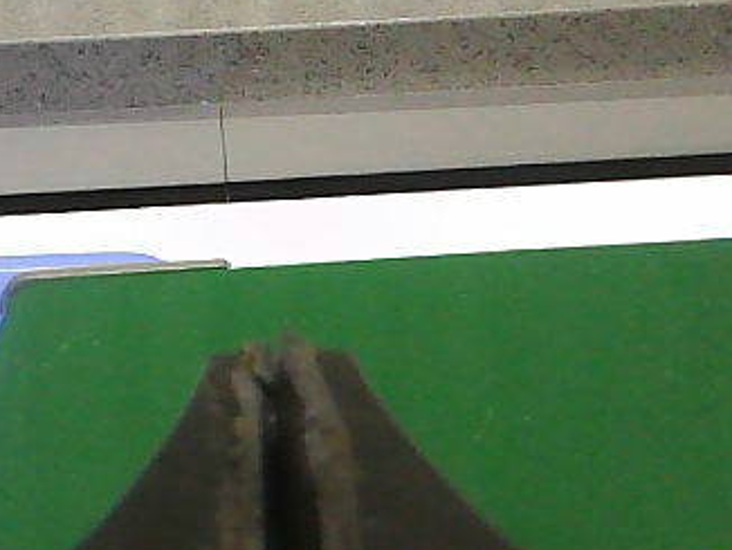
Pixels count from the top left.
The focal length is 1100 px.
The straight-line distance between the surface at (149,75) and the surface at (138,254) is ten centimetres.
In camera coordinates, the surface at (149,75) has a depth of fifty-three centimetres.
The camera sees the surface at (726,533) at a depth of twenty-seven centimetres.
